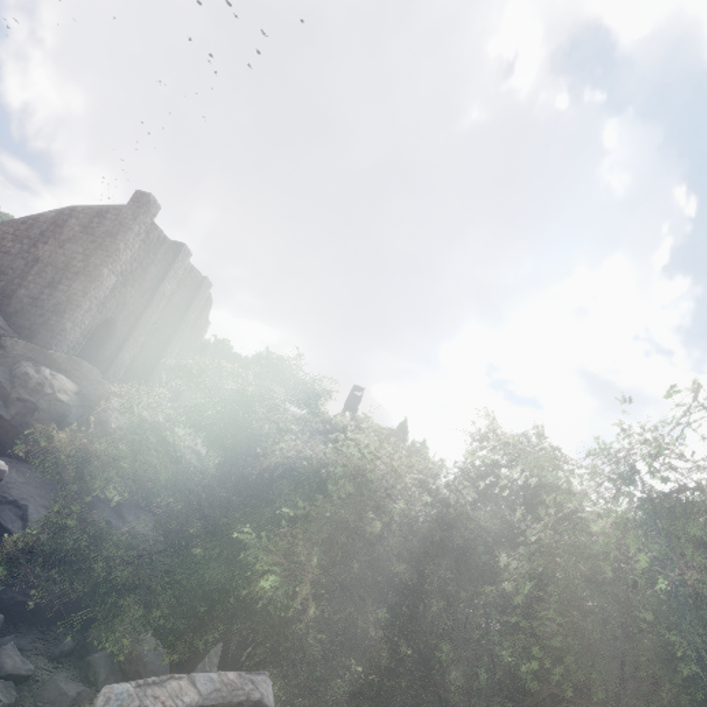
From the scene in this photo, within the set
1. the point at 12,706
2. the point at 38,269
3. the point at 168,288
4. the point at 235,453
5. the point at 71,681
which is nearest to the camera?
the point at 235,453

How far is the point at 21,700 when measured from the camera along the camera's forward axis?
12.5 meters

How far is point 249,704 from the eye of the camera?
3.01 meters

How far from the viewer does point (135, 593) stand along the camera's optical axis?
8.30 m

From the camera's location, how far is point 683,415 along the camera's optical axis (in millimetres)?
3021

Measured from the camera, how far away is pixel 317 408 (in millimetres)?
11124

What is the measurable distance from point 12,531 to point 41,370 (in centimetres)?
747

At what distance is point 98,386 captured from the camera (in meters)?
22.8

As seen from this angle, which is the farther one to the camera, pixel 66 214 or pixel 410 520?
pixel 66 214

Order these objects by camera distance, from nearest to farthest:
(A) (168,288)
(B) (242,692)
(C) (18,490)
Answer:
(B) (242,692) → (C) (18,490) → (A) (168,288)

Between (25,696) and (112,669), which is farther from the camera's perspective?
(112,669)

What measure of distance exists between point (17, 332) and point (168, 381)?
32.5 ft

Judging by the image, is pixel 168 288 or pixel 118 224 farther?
pixel 168 288

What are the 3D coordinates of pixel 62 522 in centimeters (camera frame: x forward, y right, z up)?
(846, -567, -329)

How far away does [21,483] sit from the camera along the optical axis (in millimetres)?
17856

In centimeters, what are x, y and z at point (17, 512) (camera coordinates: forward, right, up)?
(1688, -1305, -619)

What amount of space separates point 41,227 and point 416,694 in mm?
34800

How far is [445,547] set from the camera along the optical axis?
6.37 m

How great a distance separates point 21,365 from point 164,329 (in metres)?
14.4

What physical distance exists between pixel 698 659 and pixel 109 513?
66.5 feet

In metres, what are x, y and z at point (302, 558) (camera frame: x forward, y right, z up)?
(5.48, -0.65, -2.61)

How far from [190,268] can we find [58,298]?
34.9 ft

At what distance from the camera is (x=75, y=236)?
94.9 feet
